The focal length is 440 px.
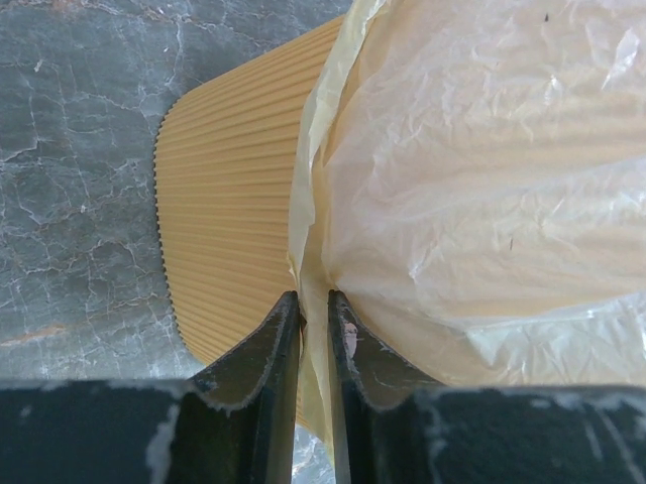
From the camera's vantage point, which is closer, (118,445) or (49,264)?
(118,445)

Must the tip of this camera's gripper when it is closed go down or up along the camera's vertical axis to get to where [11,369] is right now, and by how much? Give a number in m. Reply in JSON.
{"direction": "down", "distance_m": 0.043}

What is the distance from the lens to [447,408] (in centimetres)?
3.2

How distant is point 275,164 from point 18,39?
0.462ft

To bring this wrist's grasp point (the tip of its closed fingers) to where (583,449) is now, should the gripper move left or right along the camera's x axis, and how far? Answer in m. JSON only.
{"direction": "right", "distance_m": 0.022}

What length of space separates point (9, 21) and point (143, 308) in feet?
0.520

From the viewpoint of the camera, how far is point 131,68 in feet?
0.797

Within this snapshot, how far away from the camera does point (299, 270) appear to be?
0.481 ft

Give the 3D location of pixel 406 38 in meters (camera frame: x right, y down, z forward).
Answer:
(0.026, -0.064, 0.138)

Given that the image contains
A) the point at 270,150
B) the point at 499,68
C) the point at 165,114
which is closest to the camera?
the point at 499,68

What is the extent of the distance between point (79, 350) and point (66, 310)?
0.024m

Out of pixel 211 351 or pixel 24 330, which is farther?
pixel 211 351

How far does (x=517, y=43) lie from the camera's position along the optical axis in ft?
0.412

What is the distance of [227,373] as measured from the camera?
0.078 metres

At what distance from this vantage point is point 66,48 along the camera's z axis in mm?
218

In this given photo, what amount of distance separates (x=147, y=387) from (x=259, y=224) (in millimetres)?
162

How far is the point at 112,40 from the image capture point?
0.768ft

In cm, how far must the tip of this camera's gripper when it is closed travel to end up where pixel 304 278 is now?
0.8

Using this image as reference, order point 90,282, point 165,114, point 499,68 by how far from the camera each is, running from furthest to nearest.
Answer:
point 165,114 → point 90,282 → point 499,68

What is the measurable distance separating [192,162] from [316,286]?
12.1cm

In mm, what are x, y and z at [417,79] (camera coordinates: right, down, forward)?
(29, -50, 135)

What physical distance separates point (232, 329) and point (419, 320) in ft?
0.398

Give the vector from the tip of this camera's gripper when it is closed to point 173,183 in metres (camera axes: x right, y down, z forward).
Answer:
(-0.080, -0.052, 0.094)

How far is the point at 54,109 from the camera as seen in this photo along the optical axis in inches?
8.49

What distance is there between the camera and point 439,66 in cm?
13.3

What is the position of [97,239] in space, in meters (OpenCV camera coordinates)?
(-0.123, -0.001, 0.235)

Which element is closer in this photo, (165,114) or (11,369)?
(11,369)
